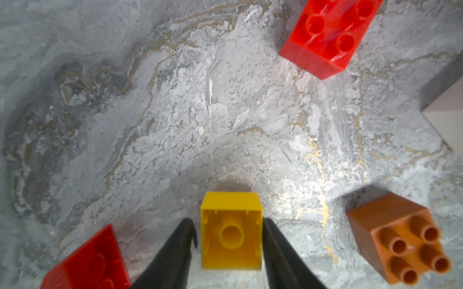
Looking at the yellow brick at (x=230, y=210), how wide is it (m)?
~0.031 m

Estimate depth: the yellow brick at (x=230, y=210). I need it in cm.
~8.3 cm

